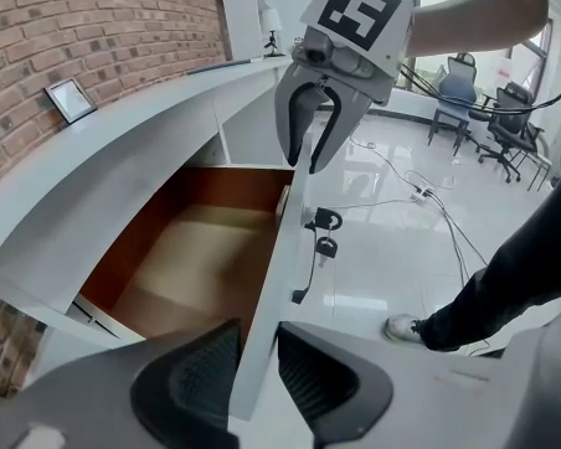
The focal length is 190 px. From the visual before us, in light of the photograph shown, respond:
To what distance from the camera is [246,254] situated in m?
0.263

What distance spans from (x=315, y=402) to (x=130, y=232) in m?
0.348

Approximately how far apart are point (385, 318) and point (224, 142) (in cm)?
79.9

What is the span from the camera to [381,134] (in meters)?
1.837

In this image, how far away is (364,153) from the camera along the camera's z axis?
5.043 feet

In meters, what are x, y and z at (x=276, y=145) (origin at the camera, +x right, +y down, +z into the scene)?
(-0.014, -0.341, 0.782)

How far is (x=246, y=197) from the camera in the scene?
31.8 centimetres

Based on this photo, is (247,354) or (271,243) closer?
(247,354)

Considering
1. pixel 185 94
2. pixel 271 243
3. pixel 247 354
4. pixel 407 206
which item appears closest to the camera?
pixel 247 354

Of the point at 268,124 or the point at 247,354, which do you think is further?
the point at 268,124

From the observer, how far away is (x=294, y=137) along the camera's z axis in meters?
0.207

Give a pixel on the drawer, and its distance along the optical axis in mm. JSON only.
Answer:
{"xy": [185, 259], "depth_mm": 254}

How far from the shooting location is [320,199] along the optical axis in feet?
3.691

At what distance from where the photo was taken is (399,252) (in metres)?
0.850

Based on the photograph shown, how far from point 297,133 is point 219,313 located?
23.0 centimetres

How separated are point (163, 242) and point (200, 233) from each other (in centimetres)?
7.6

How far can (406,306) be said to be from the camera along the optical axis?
2.205 ft

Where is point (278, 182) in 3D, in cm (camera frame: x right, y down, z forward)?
(-0.2, -6.4, 28.6)
